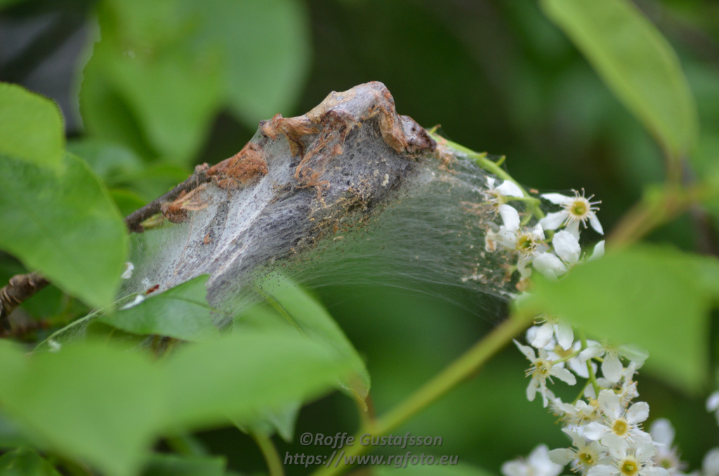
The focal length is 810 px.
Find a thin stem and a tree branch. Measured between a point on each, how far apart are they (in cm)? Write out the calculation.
Thin stem: pixel (490, 169), depth ≈ 19.6 cm
Tree branch: pixel (166, 198), depth ≈ 19.1 cm
Offset in the image plane ≈ 7.8 cm
Depth offset = 19.6 - 19.1 = 0.5 cm
Distance = √(offset in the image plane² + depth offset²) = √(7.8² + 0.5²) = 7.8 cm
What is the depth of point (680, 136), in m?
0.16
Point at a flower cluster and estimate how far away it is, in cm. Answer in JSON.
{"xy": [534, 234], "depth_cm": 18.6}
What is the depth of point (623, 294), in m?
0.12
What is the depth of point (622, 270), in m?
0.12
